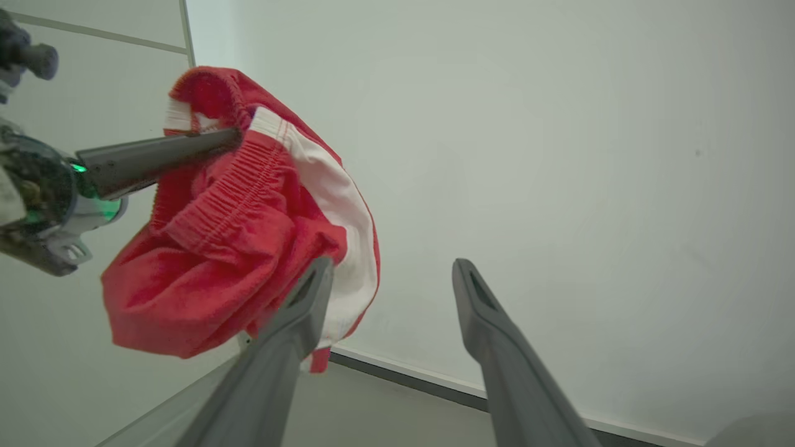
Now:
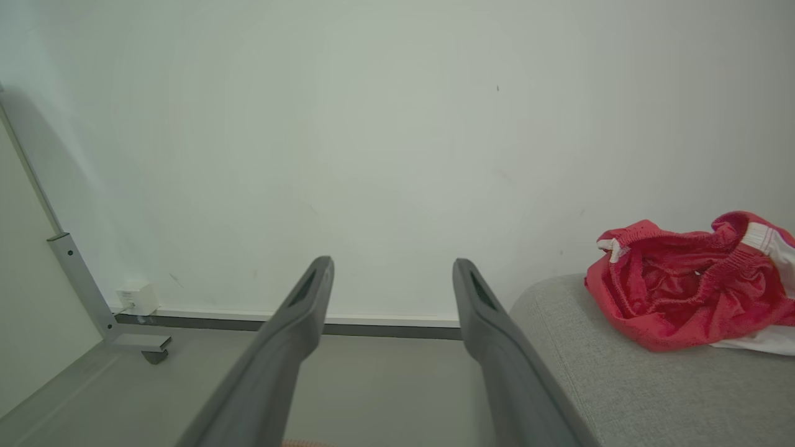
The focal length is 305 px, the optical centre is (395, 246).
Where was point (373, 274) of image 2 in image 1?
hidden
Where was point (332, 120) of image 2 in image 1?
[480, 175]
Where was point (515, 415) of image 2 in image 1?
on the gripper
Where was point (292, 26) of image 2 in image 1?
[452, 85]
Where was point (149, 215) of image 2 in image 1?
hidden
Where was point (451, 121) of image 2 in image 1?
[625, 178]
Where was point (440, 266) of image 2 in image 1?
[590, 343]
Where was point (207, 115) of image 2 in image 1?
[360, 167]
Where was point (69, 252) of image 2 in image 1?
hidden
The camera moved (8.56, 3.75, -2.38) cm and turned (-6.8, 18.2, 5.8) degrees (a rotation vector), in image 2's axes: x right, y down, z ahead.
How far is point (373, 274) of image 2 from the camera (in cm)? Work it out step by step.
Same point in image 1: hidden, so can't triangulate
Estimated depth ~ 77.2 cm
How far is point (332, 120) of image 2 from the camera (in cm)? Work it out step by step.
Same point in image 1: (480, 175)
Lens distortion: small
Without the rotation = (480, 175) rotated by (6.8, -18.2, -5.8) degrees = (373, 135)
Parallax in x = 373 - 332 = 41 px
Pixels from centre = 373 - 395 = -22 px
Depth = (focal length * move right - pixels from centre * move ahead) / parallax = (305 * 8.56 - (-22) * (-2.38)) / 41 = (2610.8 - 52.36) / 41 = 2558.44 / 41 = 62.4 cm
